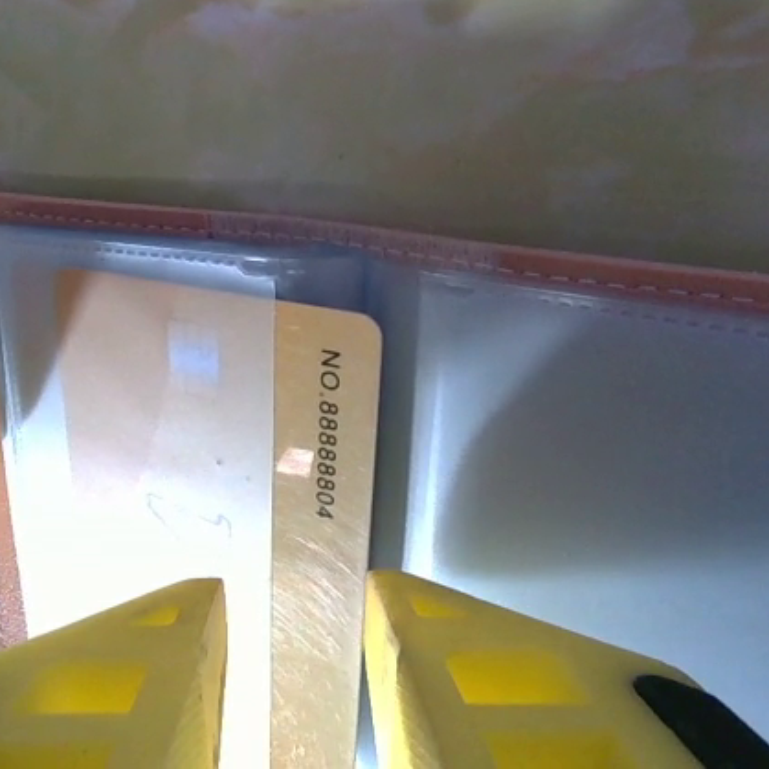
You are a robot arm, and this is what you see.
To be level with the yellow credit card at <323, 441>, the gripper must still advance 1.3 cm.
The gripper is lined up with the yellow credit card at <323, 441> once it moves 0.4 cm right and 1.7 cm up.
